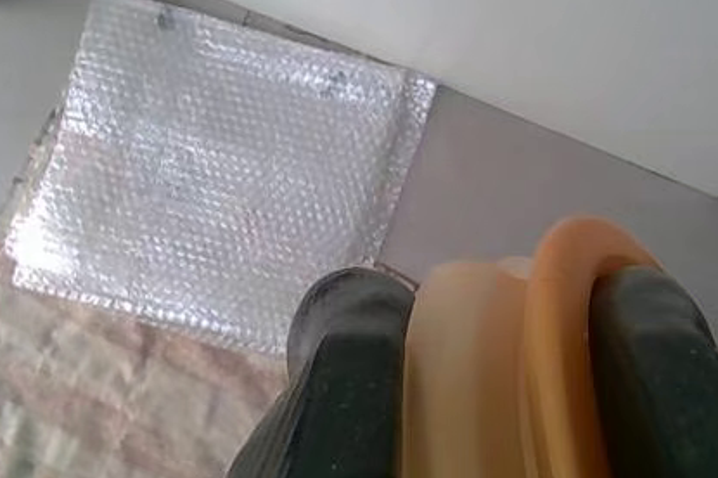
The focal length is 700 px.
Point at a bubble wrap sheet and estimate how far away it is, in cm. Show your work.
Location: (230, 160)
Endpoints: (60, 134), (386, 228)
Size in the image = √((386 - 60)² + (228 - 134)²) = 339 px
True size ≈ 30.8 cm
Distance = focal length · true size / size in the image = 700 · 30.8 / 339 = 63.6 cm
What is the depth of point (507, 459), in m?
0.074
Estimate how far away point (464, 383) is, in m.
0.080
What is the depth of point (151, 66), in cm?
63.1
